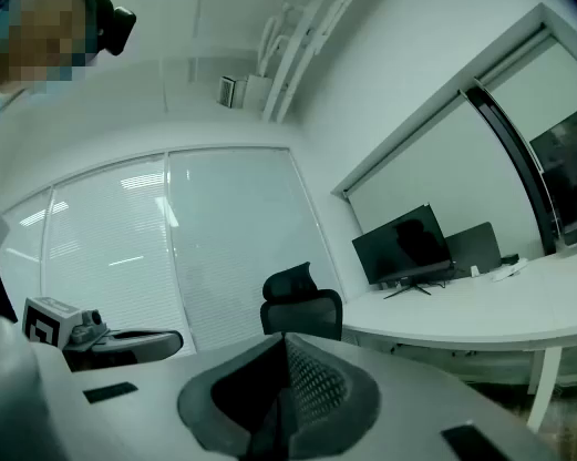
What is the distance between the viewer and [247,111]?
1.885 metres

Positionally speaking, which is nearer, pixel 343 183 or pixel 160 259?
pixel 160 259

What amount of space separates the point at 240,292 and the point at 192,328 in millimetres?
410

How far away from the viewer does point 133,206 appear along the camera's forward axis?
3.342 feet

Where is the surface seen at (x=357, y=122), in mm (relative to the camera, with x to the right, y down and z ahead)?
(596, -950, 1306)

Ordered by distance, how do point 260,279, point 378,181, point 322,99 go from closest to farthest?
point 260,279 < point 378,181 < point 322,99

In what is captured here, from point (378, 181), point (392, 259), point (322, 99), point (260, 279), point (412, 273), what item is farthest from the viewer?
point (322, 99)

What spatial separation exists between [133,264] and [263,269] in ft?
3.070

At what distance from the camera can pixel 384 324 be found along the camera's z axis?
2.133 ft

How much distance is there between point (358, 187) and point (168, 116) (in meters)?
2.199

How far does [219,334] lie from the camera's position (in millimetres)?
921

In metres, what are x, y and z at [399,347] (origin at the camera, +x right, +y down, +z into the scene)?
(1.181, 1.186, 1.328)

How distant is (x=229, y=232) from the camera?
4.040 feet

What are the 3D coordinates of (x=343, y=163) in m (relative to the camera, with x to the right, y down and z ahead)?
(0.524, -0.642, 1.528)

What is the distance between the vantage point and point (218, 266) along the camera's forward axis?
1.102m

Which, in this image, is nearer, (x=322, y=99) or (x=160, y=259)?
(x=160, y=259)

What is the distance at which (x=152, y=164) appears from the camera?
1.206 m

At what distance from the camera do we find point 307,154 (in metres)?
1.891

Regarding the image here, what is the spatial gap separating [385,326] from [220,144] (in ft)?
6.236

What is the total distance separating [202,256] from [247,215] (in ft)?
1.574

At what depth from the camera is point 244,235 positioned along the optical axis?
1.263 m

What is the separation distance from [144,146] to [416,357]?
3.241 meters
